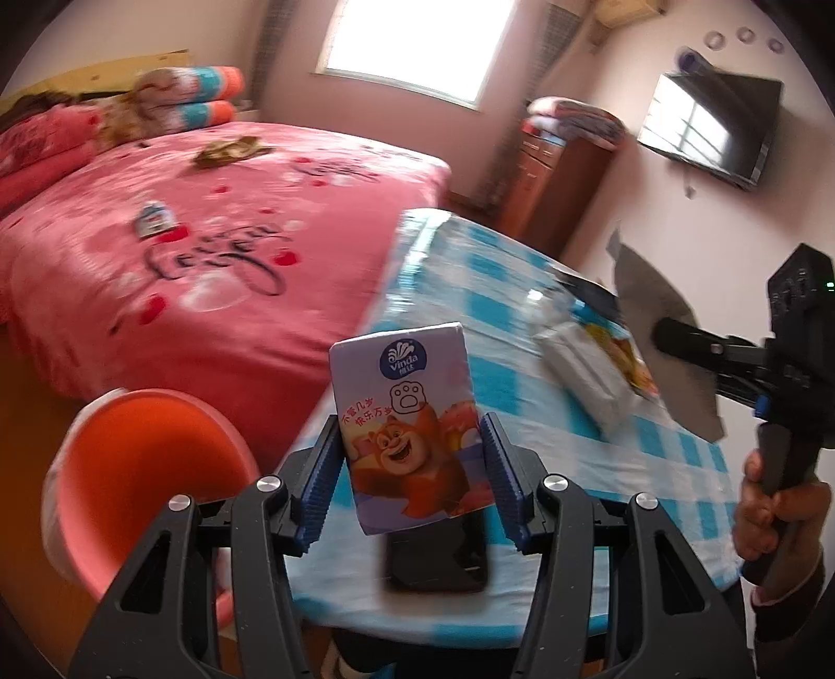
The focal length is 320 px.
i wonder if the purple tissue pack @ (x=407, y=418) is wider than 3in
Nope
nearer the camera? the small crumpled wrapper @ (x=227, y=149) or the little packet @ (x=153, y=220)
The little packet
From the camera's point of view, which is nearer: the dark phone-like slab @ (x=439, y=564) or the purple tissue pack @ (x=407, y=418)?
The purple tissue pack
